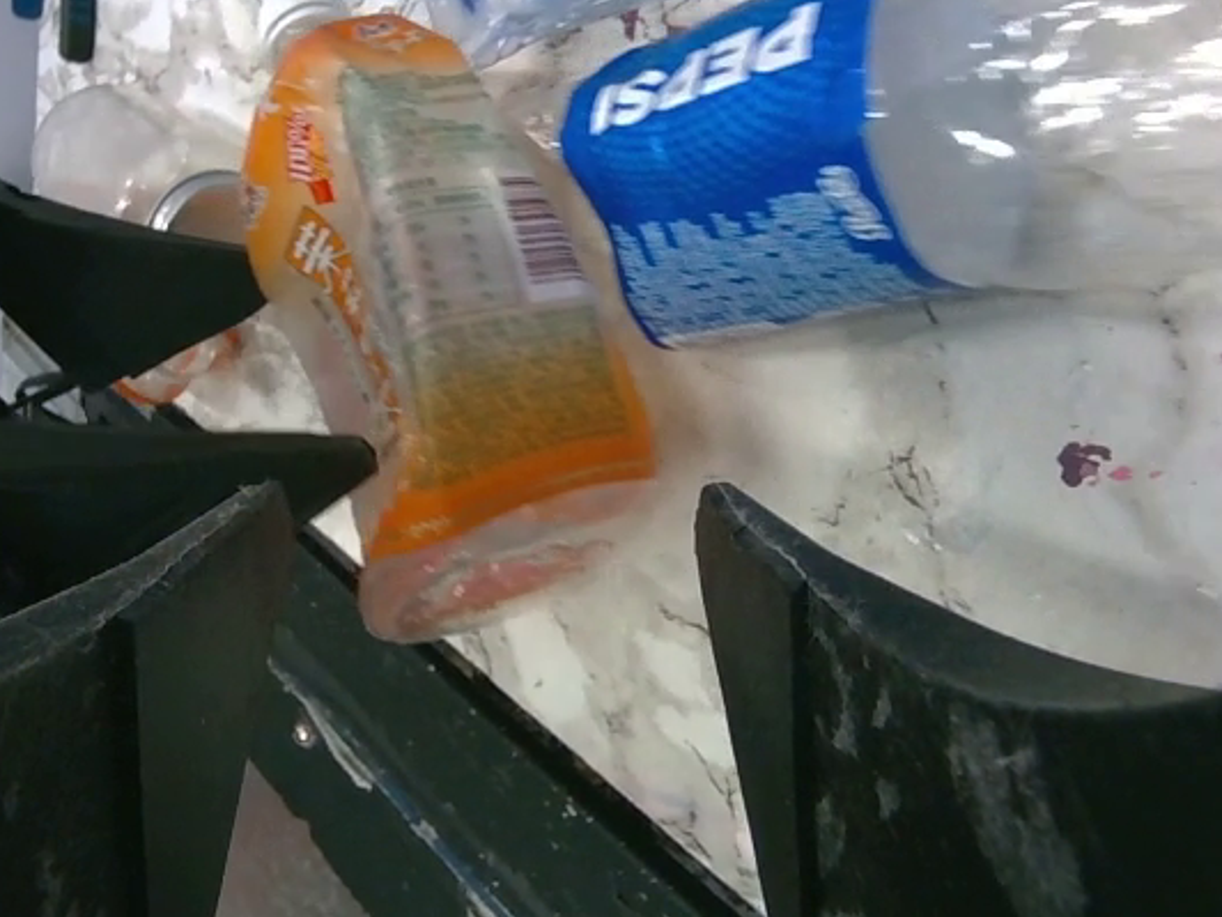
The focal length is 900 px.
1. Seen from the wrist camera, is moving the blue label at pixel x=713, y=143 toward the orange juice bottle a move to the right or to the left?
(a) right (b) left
b
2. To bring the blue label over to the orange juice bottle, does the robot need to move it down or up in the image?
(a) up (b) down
b
